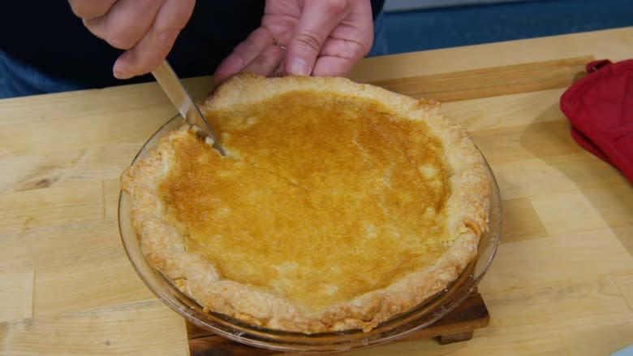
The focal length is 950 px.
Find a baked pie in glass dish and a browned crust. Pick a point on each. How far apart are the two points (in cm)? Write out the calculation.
Baked pie in glass dish: at (311, 214), depth ≈ 63.4 cm
Browned crust: at (281, 308), depth ≈ 56.5 cm
Gap across the image ≈ 5.6 cm
Depth gap = 63.4 - 56.5 = 6.9 cm
Straight-line distance = √(gap across the image² + depth gap²) = √(5.6² + 6.9²) = 8.9 cm
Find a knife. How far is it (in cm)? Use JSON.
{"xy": [184, 102], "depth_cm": 65.3}
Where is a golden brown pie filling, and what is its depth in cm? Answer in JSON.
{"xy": [312, 196], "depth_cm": 64.7}
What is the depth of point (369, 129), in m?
0.697
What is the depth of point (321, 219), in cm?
63.1
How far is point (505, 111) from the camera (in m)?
0.793
